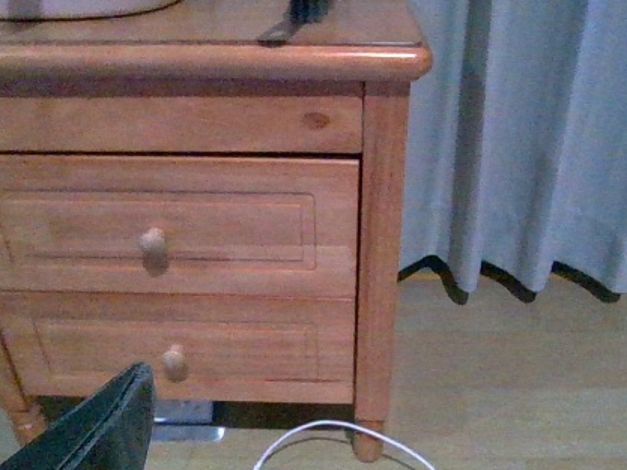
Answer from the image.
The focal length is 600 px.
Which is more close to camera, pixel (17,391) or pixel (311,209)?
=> Pixel (311,209) is closest.
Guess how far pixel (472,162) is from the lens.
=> Around 864 mm.
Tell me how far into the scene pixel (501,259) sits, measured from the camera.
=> 994 mm, roughly.
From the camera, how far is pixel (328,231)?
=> It's roughly 544 mm from the lens.
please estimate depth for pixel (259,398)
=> Somewhere near 659 mm.
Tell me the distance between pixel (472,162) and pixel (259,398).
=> I'd say 457 mm.
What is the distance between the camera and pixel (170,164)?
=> It's about 515 mm away.
